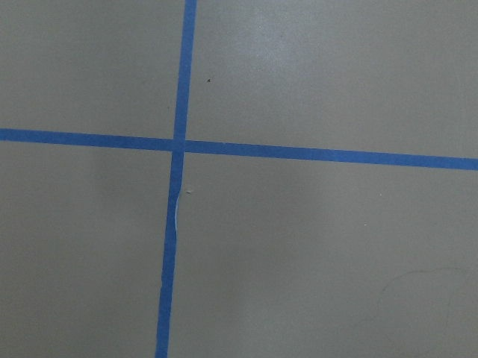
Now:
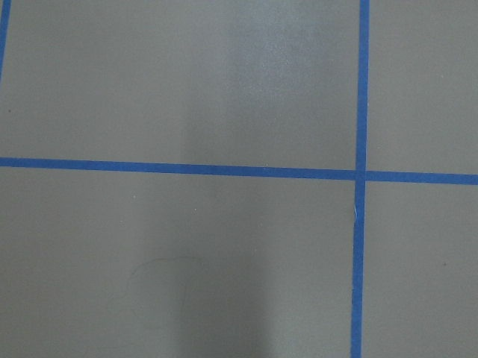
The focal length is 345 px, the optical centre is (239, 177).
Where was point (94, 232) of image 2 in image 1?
[329, 239]
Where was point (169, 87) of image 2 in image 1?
[414, 61]
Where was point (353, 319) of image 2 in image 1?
out of view
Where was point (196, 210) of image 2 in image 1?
[453, 212]
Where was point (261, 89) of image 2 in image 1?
out of view
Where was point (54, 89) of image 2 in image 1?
[267, 55]
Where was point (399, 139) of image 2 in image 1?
out of view
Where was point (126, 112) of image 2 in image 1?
[363, 89]
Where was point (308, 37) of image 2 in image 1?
out of view
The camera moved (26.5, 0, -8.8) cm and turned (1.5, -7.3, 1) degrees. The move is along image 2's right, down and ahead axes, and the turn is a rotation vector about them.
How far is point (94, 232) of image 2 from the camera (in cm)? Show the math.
Match in image 1: (329, 239)
Lens distortion: small
With the camera's turn undone = (329, 239) rotated by (-1.5, 7.3, -1) degrees = (380, 249)
Disparity in x = 380 - 94 = 286 px
Pixels from centre = 380 - 239 = 141 px
Depth = (focal length * move right - pixels from centre * move ahead) / disparity = (345 * 26.5 - 141 * (-8.8)) / 286 = (9142.5 - (-1240.8)) / 286 = 10383.3 / 286 = 36.3 cm
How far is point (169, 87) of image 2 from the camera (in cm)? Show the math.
Match in image 1: (414, 61)
Lens distortion: small
With the camera's turn undone = (414, 61) rotated by (-1.5, 7.3, -1) degrees = (469, 59)
Disparity in x = 469 - 169 = 300 px
Pixels from centre = 469 - 239 = 230 px
Depth = (focal length * move right - pixels from centre * move ahead) / disparity = (345 * 26.5 - 230 * (-8.8)) / 300 = (9142.5 - (-2024)) / 300 = 11166.5 / 300 = 37.2 cm
